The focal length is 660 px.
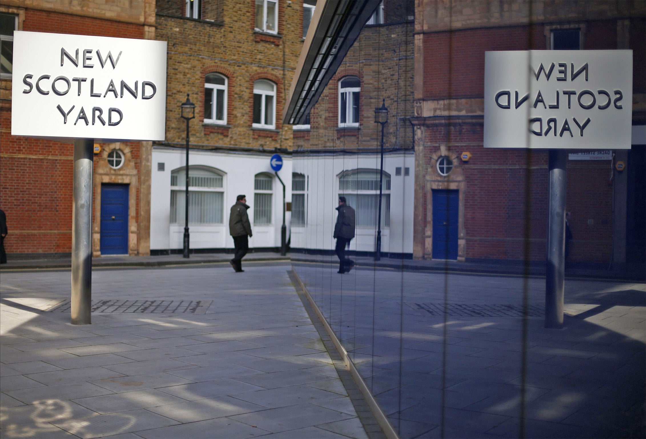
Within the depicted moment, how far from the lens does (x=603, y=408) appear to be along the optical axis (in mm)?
1675

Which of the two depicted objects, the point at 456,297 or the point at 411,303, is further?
the point at 411,303

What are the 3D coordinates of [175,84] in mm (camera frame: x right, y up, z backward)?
(-5619, 5136, -25094)

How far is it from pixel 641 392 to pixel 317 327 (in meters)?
7.58

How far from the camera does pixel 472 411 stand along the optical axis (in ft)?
7.97

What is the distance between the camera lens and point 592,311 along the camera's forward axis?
1763mm

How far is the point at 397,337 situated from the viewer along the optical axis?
148 inches

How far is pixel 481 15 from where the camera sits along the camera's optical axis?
7.52ft

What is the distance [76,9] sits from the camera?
74.3ft

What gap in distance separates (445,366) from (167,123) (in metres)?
23.3

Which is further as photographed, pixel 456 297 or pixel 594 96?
pixel 456 297

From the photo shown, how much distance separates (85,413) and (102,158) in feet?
64.3

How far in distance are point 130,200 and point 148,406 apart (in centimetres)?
1968

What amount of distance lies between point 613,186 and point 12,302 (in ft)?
38.4

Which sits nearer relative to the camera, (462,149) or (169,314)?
(462,149)

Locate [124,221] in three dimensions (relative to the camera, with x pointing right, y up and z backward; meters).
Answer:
(-7.19, -0.09, -23.91)

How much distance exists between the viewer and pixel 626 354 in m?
1.63

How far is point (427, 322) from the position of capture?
302cm

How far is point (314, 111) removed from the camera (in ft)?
33.8

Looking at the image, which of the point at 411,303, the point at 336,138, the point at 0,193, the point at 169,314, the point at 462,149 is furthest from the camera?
the point at 0,193

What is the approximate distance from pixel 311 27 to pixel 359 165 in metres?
2.74

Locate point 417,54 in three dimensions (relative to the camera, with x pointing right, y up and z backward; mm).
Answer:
(448, 780, -3125)

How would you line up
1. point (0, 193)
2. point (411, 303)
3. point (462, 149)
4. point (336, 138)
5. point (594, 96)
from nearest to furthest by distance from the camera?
1. point (594, 96)
2. point (462, 149)
3. point (411, 303)
4. point (336, 138)
5. point (0, 193)
